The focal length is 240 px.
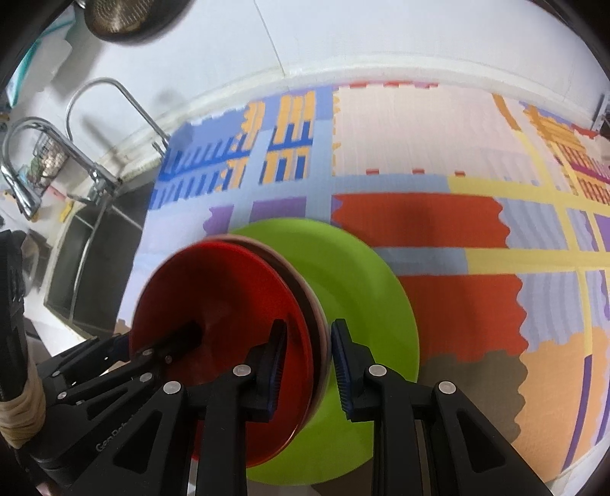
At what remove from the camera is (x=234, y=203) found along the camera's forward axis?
0.848 feet

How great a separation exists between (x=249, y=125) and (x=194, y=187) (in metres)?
0.132

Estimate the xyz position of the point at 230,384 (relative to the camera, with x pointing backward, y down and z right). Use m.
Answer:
(-0.069, 0.041, -0.027)

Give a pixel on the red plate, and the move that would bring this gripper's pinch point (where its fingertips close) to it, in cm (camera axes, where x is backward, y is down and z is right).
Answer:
[225, 305], offset (-1.0, -1.0, -5.3)

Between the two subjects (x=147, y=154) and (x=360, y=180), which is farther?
(x=147, y=154)

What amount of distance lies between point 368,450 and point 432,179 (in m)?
0.246

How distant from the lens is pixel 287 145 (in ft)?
0.903

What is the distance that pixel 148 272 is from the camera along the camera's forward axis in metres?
0.260

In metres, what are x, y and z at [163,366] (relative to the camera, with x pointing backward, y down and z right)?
(-0.101, 0.056, -0.079)

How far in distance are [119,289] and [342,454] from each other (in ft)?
1.232

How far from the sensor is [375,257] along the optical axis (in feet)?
0.543

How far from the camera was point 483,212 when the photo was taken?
0.594 ft

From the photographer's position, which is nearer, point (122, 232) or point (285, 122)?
point (285, 122)

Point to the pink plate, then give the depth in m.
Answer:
[320,316], 0.104 m

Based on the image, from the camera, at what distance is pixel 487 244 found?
0.169 meters

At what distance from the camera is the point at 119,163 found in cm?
44.9

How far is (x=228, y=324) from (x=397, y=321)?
0.367 feet

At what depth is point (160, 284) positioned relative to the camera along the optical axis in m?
0.124

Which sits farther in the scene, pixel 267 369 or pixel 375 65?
pixel 375 65

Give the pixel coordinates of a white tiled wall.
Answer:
(343, 34)
